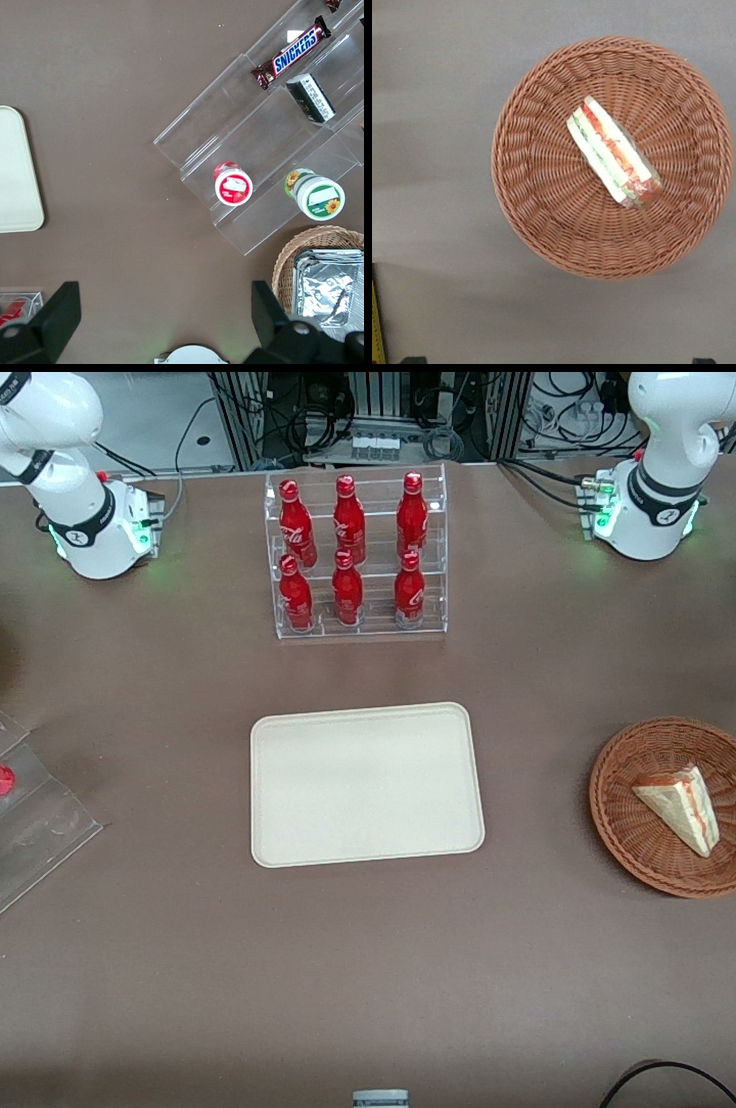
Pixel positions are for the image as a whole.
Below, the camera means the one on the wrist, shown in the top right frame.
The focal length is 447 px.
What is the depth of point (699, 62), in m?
0.56
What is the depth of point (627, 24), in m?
0.56
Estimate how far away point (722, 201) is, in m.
0.54
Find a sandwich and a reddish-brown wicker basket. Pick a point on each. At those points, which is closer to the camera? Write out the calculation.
Sandwich: at (614, 154), depth ≈ 49.2 cm
Reddish-brown wicker basket: at (527, 196), depth ≈ 58.6 cm
Depths: 49.2 < 58.6
Answer: sandwich
